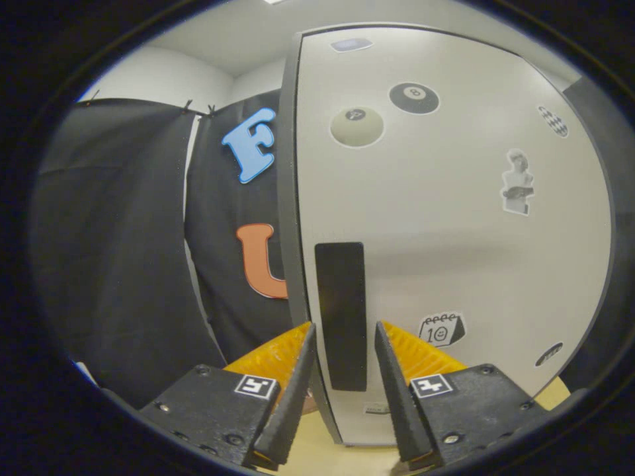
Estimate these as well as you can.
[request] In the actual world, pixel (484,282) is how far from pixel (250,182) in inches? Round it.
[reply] about 33in
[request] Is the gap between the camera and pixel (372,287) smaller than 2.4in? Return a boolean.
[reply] false
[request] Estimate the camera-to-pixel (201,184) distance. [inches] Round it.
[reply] about 34in
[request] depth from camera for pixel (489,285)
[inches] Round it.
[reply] about 5in
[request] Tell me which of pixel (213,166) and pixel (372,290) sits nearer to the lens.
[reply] pixel (372,290)
